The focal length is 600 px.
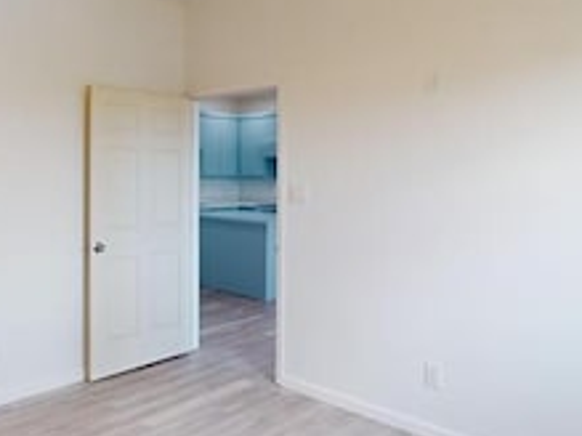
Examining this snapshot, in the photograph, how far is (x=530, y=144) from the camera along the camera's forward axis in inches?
114

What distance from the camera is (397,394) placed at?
3458 millimetres

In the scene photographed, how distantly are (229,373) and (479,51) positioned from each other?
2.58 m

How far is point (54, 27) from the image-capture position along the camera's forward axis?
357 cm

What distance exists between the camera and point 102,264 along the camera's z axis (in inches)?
155

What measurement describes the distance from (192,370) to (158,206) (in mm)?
1184

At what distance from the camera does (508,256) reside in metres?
2.99

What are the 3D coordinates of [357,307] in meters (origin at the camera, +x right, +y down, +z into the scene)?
(0.34, 0.50, 3.59)

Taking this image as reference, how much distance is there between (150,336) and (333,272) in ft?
4.89

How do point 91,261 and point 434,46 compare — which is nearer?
point 434,46

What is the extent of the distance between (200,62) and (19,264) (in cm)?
193

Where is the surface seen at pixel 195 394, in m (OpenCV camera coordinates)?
(-0.64, 1.09, 3.76)

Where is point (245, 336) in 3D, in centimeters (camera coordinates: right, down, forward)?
(-43, 97, 507)

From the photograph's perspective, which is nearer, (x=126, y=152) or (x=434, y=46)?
(x=434, y=46)

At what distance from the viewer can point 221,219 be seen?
663 cm

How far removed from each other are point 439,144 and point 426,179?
0.19 m

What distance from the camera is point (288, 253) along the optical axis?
3.85 m

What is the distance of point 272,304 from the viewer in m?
6.19

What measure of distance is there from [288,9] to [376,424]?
99.6 inches

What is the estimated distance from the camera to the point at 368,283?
11.6 feet
